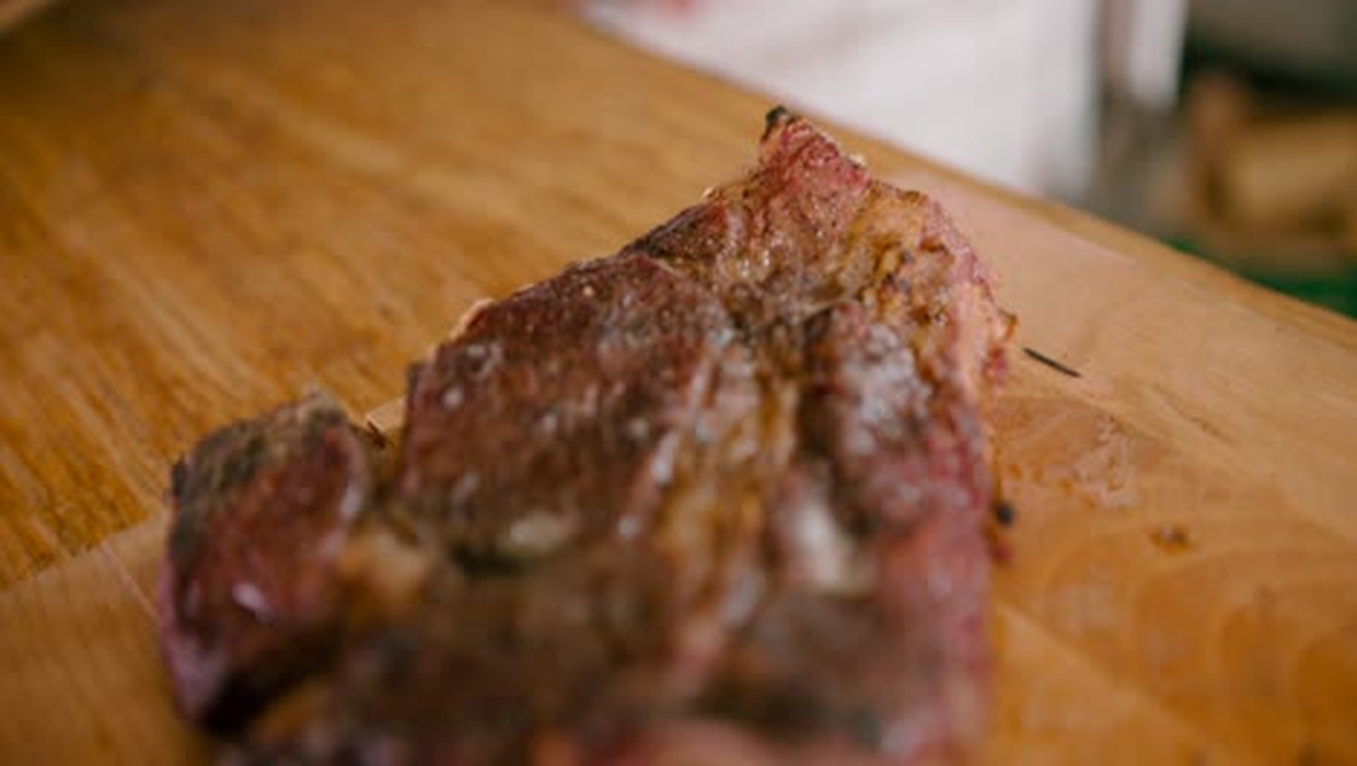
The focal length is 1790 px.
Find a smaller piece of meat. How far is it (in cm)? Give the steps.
Location: (259, 555)
Edges: (207, 723), (311, 396)
Span in pixels = √((311 - 207)² + (723 - 396)²) = 343 px
Real span ≈ 6.0 cm
Distance from the camera = focal length · real span / span in pixels = 1790 · 6.0 / 343 = 31.3 cm
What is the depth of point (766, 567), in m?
0.29
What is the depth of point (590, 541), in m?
0.30
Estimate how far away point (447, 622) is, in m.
0.29
